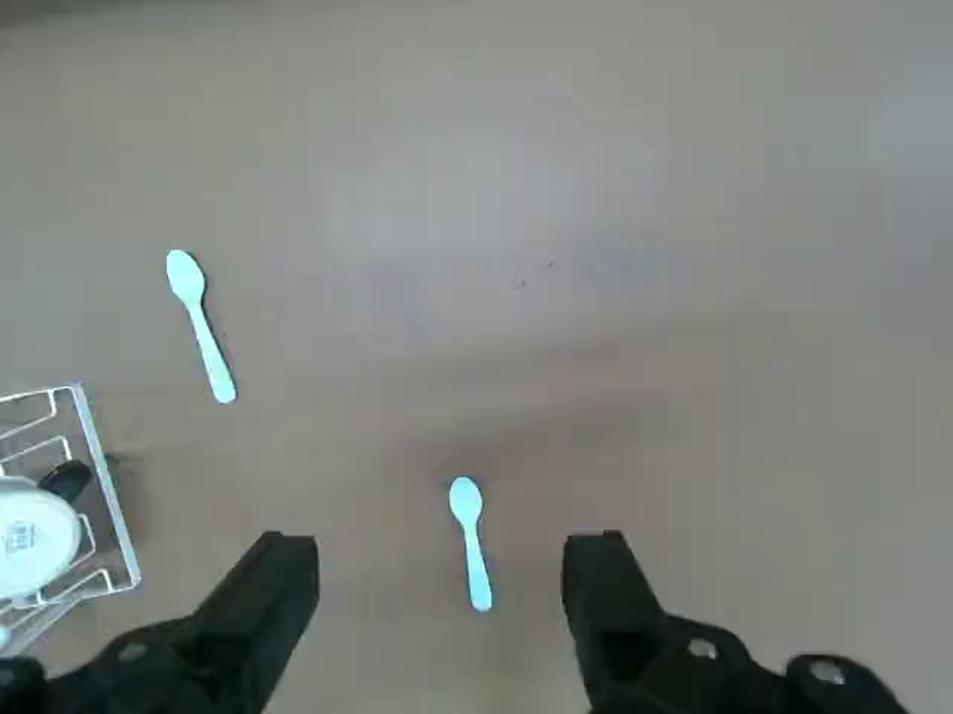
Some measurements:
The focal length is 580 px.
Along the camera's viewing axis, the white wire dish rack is 59.4cm out.
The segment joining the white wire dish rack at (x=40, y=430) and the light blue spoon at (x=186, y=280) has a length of 22.7cm.
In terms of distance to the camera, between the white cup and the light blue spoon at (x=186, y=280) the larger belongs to the light blue spoon.
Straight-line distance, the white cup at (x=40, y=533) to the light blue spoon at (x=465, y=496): 37.5cm.
